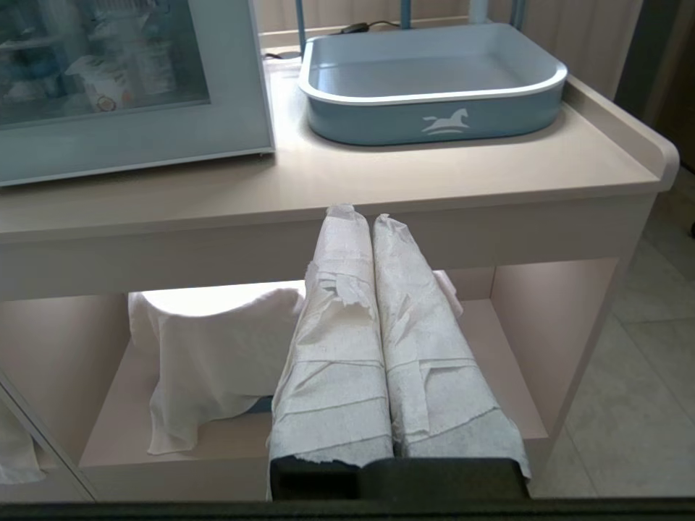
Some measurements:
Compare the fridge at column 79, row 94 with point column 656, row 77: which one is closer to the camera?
Looks like the fridge at column 79, row 94.
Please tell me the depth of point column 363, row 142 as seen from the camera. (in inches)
It's 23.1 in away.
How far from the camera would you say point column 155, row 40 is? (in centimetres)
47.3 cm.
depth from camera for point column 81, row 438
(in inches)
Looks like 32.1 in.
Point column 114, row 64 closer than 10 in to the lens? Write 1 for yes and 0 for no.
0
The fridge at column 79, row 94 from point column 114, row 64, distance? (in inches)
Best guess: 2.0 in.
